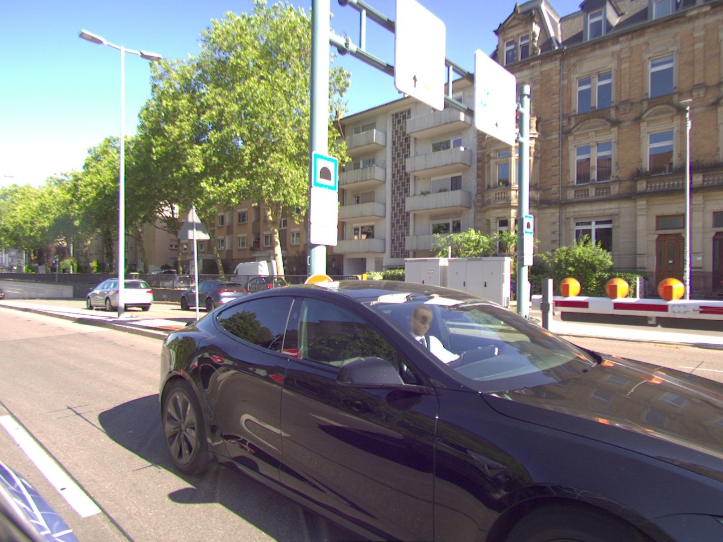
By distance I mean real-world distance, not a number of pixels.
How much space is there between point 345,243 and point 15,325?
24.8 m

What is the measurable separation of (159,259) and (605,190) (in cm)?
6271

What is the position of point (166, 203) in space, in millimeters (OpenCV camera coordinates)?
(-18488, -6309, 43956)

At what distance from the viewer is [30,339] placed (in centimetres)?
1085

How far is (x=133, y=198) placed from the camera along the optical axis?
129 ft

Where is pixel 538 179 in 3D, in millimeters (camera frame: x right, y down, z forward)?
(10588, -5335, 26432)

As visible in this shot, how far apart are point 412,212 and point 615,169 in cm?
1395

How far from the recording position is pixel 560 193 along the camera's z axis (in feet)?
84.8

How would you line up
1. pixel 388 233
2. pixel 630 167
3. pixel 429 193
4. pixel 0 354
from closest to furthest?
1. pixel 0 354
2. pixel 630 167
3. pixel 429 193
4. pixel 388 233

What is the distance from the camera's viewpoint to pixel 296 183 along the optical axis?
3058 cm

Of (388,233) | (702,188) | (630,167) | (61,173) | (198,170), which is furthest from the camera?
(61,173)

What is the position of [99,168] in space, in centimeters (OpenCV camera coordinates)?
(-2913, -1115, 5180)

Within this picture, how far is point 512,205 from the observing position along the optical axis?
1022 inches

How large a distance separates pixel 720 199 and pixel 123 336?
82.6 feet

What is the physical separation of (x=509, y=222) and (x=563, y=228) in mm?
6624

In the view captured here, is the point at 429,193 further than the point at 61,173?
No

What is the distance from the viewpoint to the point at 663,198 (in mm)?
22283

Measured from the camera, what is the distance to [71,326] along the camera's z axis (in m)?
13.6

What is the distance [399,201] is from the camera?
3601 centimetres

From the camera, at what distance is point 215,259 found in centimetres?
5267

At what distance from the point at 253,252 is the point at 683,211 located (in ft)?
118

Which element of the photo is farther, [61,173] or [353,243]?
[61,173]

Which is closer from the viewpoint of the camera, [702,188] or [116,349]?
[116,349]
